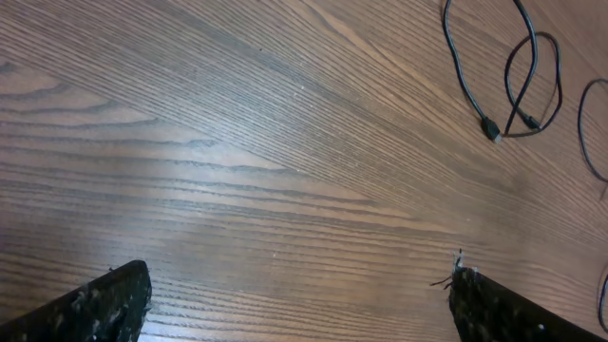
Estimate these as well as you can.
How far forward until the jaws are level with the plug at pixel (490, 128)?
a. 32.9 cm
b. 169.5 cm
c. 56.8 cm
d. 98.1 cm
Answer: a.
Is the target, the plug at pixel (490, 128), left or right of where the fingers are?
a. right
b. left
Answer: a.
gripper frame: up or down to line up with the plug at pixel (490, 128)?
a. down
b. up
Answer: a.
